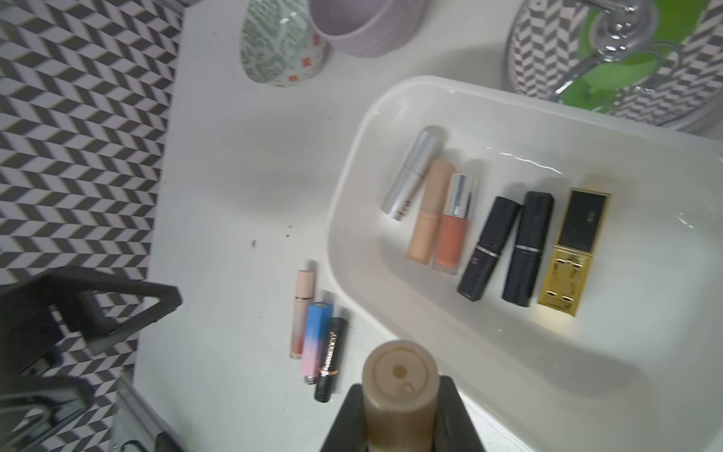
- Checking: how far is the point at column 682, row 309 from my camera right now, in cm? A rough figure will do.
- 15 centimeters
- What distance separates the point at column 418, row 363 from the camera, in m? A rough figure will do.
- 0.07 meters
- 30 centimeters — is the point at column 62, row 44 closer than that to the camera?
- No
